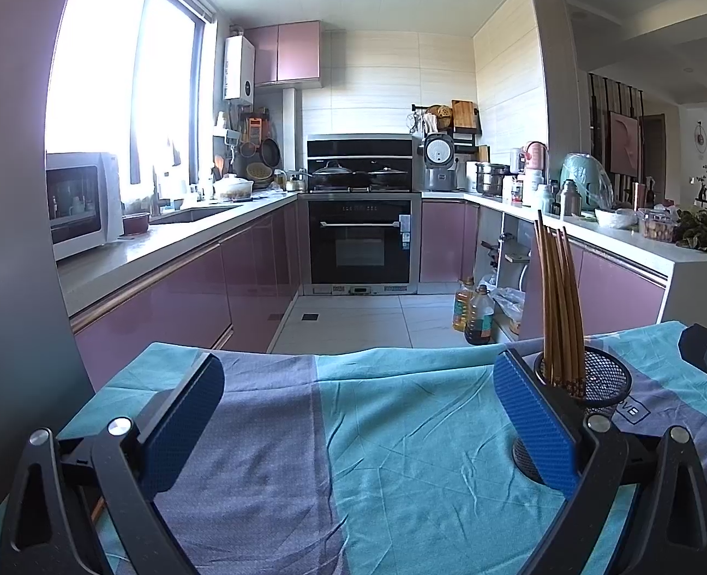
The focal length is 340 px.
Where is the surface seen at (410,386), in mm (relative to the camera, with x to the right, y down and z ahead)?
(62, 110, 357)

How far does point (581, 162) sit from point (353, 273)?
5.731 feet

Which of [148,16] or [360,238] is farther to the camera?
[360,238]

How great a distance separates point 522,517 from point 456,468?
3.06 inches

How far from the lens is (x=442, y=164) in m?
2.497

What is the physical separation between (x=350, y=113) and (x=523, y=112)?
1463mm

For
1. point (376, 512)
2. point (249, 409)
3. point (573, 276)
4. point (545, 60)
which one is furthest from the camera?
point (545, 60)

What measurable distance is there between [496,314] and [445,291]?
2.551 feet

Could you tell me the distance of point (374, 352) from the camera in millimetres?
426

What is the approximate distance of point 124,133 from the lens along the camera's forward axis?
1250 millimetres

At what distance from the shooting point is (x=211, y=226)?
1.000 meters

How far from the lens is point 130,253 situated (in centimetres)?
64.3

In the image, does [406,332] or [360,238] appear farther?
[360,238]

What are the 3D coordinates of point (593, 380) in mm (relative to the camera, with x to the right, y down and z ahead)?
(216, 89, 239)

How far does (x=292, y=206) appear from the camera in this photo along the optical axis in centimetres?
225.1

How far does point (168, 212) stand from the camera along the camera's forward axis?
4.679ft

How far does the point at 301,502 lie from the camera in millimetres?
224
